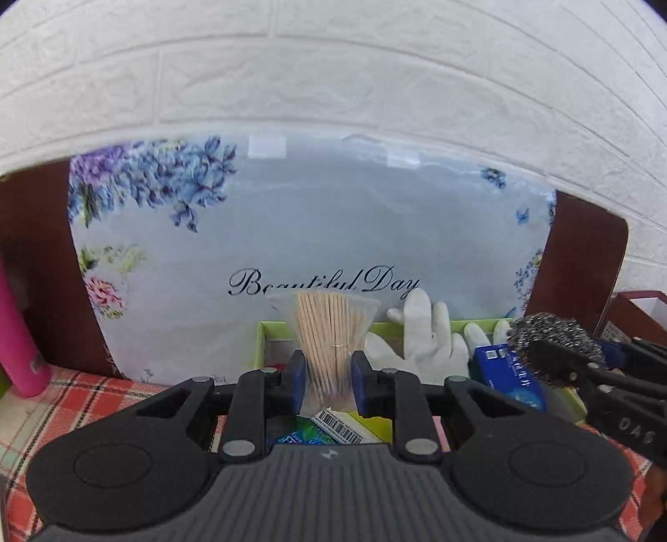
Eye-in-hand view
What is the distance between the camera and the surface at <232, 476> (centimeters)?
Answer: The depth is 5.0 cm.
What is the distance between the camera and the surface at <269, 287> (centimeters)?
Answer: The depth is 26.5 cm.
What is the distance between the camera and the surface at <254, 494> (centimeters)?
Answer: The depth is 4.6 cm.
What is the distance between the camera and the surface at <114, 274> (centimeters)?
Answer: The depth is 23.8 cm.
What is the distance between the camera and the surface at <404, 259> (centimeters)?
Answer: The depth is 26.8 cm.
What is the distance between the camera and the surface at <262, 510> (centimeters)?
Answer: The depth is 4.2 cm.
